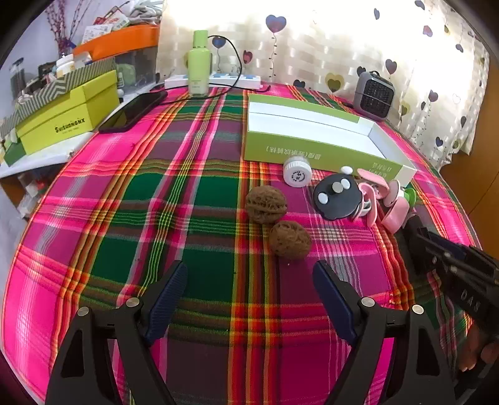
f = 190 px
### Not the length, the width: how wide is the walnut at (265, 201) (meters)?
About 0.030 meters.

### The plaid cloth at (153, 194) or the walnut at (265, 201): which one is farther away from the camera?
It's the plaid cloth.

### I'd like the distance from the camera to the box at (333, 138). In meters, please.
0.266 meters from the camera.

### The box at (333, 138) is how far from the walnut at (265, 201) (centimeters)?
roughly 20.8 centimeters

